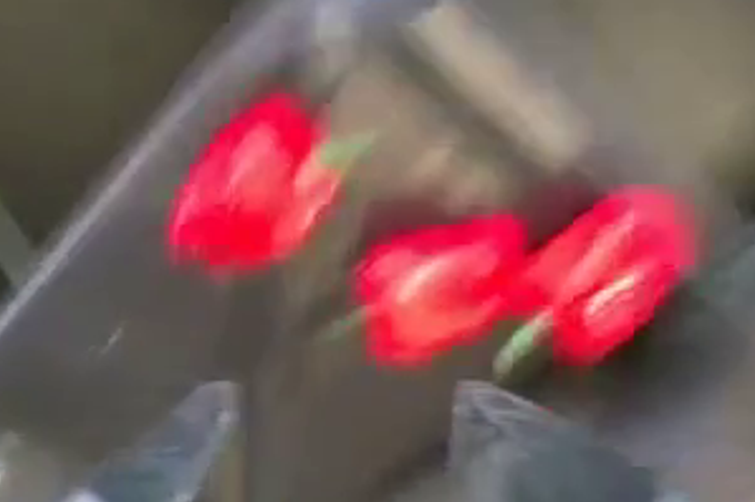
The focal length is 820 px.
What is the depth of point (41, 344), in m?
0.230
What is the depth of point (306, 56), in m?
0.180
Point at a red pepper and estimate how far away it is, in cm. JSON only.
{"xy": [430, 276], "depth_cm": 20.1}
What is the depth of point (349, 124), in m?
0.188
